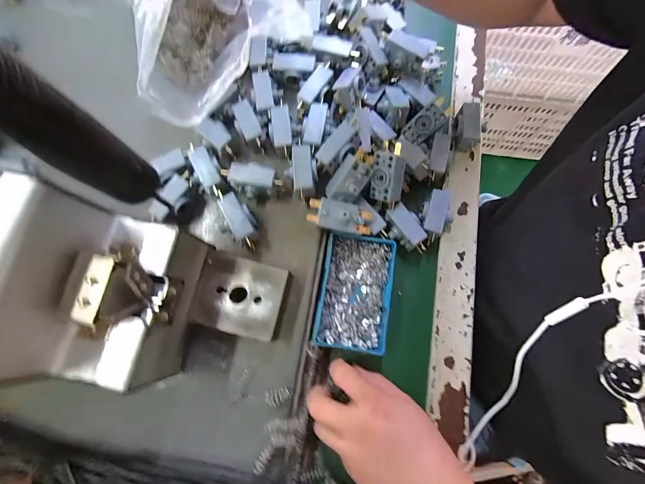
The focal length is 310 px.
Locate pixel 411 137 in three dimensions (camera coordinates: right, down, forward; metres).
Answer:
(0.103, -0.121, 0.359)

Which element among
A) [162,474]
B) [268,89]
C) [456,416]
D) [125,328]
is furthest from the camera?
[268,89]

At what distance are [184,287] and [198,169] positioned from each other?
0.124m

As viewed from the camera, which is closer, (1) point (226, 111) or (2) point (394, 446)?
(2) point (394, 446)

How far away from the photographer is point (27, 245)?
0.637ft

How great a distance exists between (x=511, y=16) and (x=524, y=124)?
81.8 cm

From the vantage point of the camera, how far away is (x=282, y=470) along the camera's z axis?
0.275 metres

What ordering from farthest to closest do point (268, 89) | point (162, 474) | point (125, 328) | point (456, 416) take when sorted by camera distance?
point (268, 89), point (456, 416), point (162, 474), point (125, 328)

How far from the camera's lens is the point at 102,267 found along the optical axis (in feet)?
0.714

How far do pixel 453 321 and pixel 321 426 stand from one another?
16.6 cm

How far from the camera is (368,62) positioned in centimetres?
35.7

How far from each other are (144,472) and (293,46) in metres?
0.430

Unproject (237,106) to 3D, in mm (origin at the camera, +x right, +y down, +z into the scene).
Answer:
(-91, -145, 334)

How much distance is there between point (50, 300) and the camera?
0.725ft

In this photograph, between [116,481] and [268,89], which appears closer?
[116,481]

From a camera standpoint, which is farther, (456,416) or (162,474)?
(456,416)

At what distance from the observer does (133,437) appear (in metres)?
0.285

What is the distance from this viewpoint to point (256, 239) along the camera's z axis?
1.066 feet

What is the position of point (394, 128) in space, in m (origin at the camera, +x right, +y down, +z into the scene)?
(0.082, -0.129, 0.353)

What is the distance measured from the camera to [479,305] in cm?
34.3

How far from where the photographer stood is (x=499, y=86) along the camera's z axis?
82.3 cm

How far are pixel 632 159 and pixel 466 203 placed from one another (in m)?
0.155

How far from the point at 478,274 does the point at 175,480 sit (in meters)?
0.357
